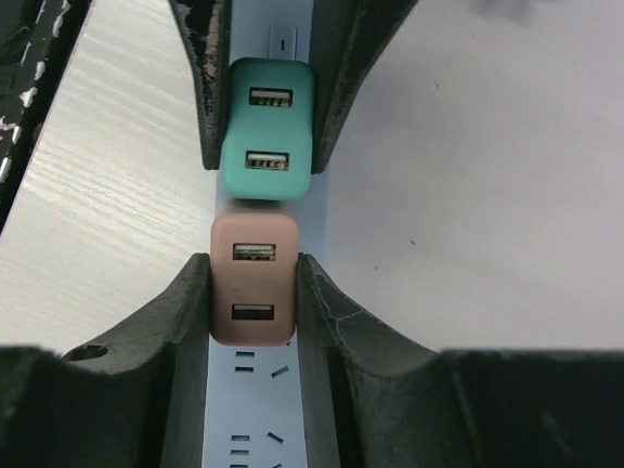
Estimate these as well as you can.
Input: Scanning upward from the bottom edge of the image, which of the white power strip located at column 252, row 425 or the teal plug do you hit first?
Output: the white power strip
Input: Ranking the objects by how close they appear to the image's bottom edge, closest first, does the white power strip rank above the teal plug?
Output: yes
